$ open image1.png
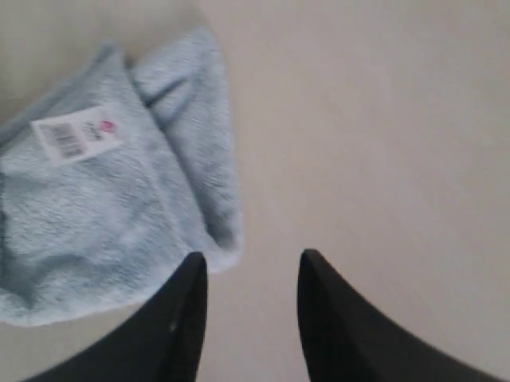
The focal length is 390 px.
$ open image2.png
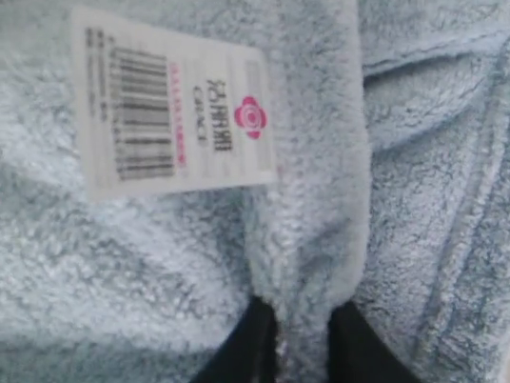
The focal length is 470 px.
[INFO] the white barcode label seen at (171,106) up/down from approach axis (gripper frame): up: 6 cm
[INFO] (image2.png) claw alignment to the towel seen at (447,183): right: 4 cm, then up: 3 cm
